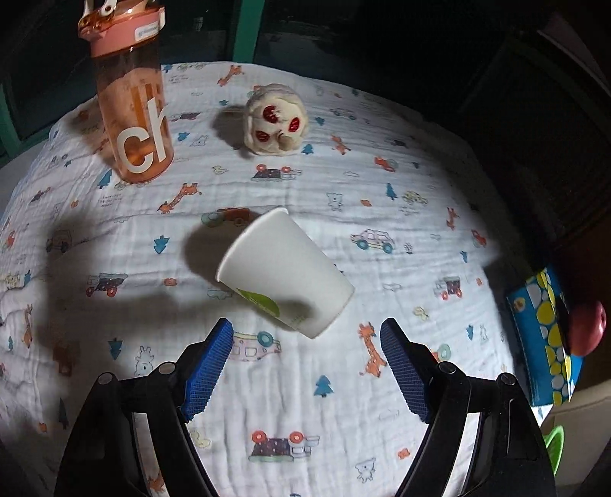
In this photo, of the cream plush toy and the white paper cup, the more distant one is the cream plush toy.
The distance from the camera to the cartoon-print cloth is 170 millimeters.
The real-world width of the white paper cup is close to 83 millimeters.
